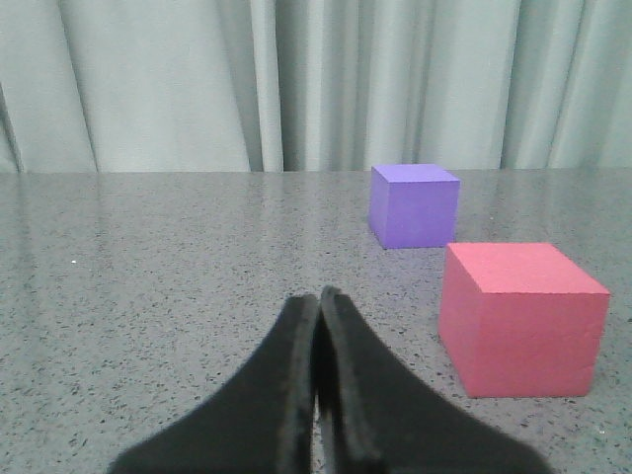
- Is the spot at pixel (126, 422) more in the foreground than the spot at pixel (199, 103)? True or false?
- true
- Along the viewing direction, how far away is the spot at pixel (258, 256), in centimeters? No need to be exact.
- The spot at pixel (258, 256) appears at a camera distance of 40 centimetres.
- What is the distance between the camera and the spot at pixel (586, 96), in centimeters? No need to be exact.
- The camera is separated from the spot at pixel (586, 96) by 67 centimetres.
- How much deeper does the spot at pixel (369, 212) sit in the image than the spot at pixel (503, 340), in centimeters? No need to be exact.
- From the camera, the spot at pixel (369, 212) is more distant than the spot at pixel (503, 340) by 23 centimetres.
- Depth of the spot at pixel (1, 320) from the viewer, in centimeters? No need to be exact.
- The depth of the spot at pixel (1, 320) is 30 centimetres.
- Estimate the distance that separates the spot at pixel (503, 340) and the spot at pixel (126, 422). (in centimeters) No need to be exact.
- The Euclidean distance from the spot at pixel (503, 340) to the spot at pixel (126, 422) measures 18 centimetres.
